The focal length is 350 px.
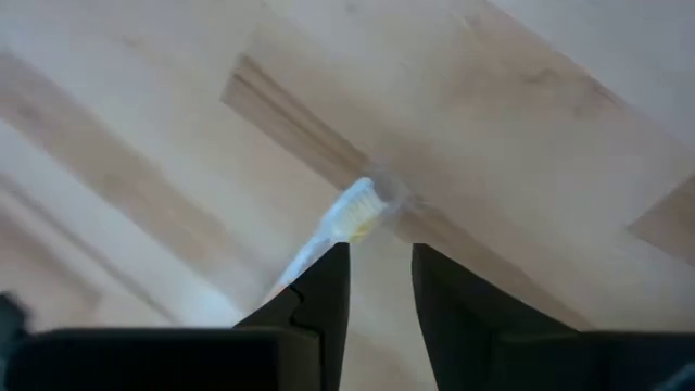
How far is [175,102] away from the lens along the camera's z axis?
0.547ft

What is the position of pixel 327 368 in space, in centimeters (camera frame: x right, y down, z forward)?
(-0.4, 3.2, 6.7)

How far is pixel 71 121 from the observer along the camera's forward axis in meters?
0.191

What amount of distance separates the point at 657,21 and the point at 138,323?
0.961 feet

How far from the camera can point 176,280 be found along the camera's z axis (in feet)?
0.671

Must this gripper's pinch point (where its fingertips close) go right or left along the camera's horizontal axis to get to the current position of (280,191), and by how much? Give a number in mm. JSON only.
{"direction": "left", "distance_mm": 42}

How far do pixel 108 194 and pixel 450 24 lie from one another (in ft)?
0.650

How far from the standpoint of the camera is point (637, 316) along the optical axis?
0.133 m

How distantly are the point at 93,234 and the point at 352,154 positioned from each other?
175mm

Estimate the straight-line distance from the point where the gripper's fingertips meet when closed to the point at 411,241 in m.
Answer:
0.046

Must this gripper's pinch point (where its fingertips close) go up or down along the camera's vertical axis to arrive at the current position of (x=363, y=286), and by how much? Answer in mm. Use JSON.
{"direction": "down", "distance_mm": 23}

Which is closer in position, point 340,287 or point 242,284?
point 340,287

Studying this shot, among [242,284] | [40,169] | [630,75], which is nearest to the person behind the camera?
[630,75]

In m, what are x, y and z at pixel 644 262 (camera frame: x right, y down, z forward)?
(0.108, 0.024, 0.127)

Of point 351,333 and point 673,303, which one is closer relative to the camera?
point 673,303

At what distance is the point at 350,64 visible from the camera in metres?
0.137

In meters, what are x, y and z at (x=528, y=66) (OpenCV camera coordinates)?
(0.062, -0.045, 0.120)

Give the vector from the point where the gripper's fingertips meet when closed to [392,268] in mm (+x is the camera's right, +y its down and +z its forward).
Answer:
(9, 14, 49)

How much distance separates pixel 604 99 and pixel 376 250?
10.1cm

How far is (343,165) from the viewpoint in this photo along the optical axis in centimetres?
15.1

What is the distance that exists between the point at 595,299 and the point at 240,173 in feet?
0.523

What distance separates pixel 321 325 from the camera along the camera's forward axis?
6.1cm

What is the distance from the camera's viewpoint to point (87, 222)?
0.697 ft

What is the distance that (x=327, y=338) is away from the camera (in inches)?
2.56

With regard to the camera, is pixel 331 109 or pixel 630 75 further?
pixel 331 109

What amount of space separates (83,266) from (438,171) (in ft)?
0.763

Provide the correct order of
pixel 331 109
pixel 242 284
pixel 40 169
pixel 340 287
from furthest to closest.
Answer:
pixel 40 169, pixel 242 284, pixel 331 109, pixel 340 287
